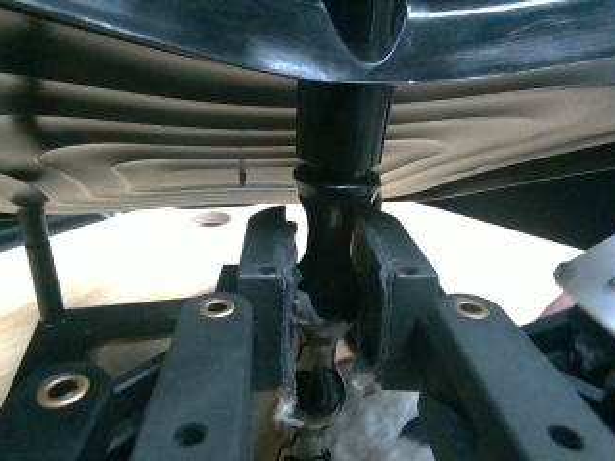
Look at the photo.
Say the depth of the spot at (x=504, y=369). Measure in millimetres. Answer: The distance from the camera to the spot at (x=504, y=369) is 61mm.
Q: distance between the spot at (x=504, y=369) and the spot at (x=118, y=335) in millimetres? Answer: The estimated distance from the spot at (x=118, y=335) to the spot at (x=504, y=369) is 303mm.
What is the true 3D distance from the spot at (x=429, y=229) to the spot at (x=108, y=227) in millimetres? Answer: A straight line from the spot at (x=429, y=229) to the spot at (x=108, y=227) would be 394mm long.
Report the point-to-point distance between the spot at (x=2, y=304) and the spot at (x=537, y=340). Measure in millimetres. Answer: Measured point to point, the spot at (x=2, y=304) and the spot at (x=537, y=340) are 385mm apart.
